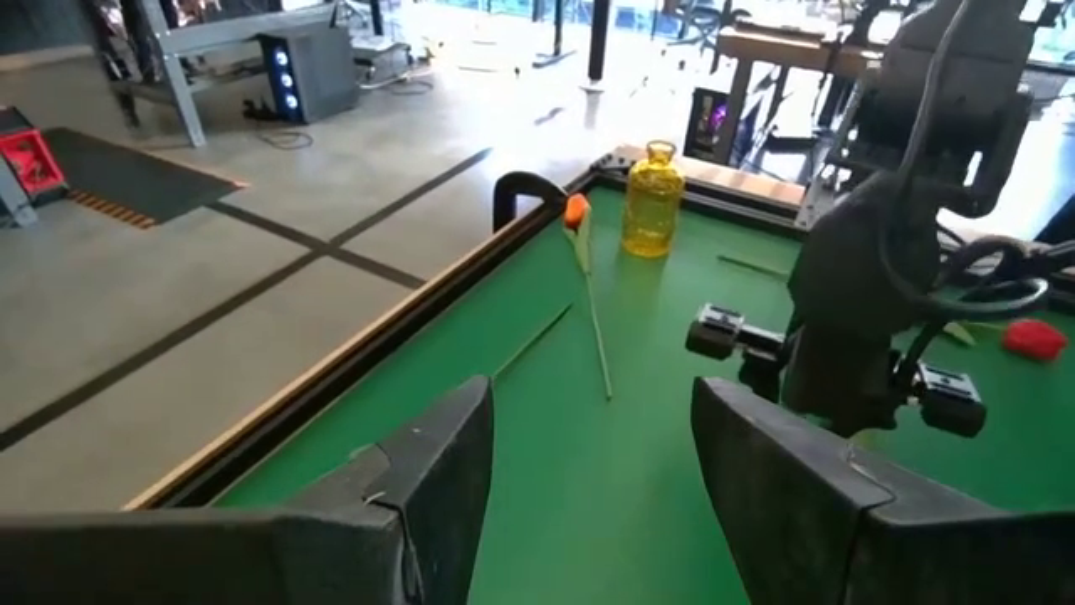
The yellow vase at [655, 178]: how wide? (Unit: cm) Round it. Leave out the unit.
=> 6
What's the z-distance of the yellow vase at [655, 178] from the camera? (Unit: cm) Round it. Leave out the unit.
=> 61
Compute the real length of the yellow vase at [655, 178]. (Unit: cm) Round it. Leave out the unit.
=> 13
